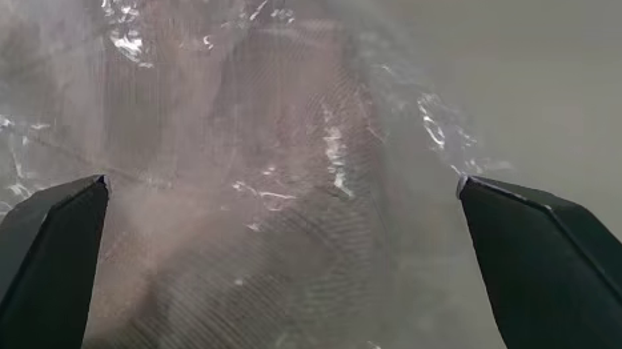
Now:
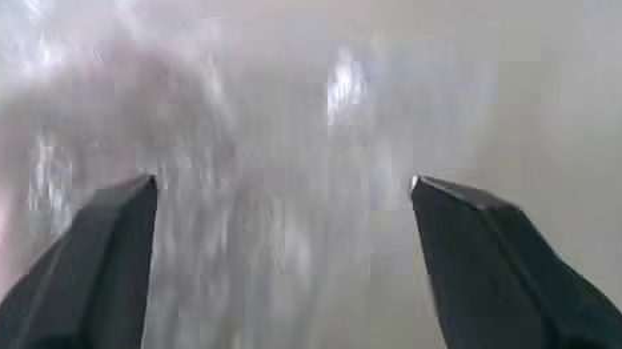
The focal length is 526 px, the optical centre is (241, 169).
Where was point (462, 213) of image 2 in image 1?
on the gripper
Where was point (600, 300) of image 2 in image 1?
on the gripper
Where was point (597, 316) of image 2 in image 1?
on the gripper
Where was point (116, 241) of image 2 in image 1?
on the gripper
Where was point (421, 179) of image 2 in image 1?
on the gripper
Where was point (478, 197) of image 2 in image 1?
on the gripper
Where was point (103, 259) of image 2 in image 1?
on the gripper
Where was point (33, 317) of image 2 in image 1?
on the gripper
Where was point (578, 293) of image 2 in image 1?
on the gripper
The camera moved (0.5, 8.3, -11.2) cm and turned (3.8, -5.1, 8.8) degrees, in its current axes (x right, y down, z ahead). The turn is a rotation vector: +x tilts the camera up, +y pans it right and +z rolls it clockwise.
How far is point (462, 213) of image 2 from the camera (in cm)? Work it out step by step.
In image 1: it moves with the camera, so can't triangulate
Depth ~ 8.3 cm
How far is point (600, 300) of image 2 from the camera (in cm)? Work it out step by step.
In image 1: it moves with the camera, so can't triangulate
Depth ~ 6.6 cm
